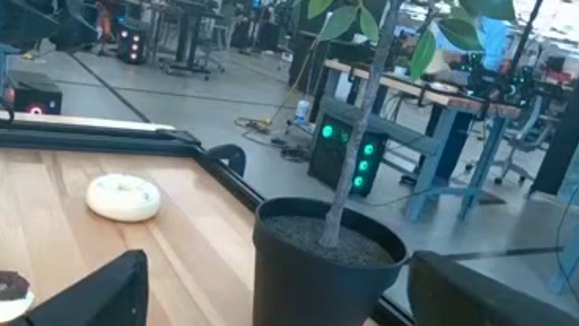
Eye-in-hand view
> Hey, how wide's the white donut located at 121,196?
About 8.3 cm.
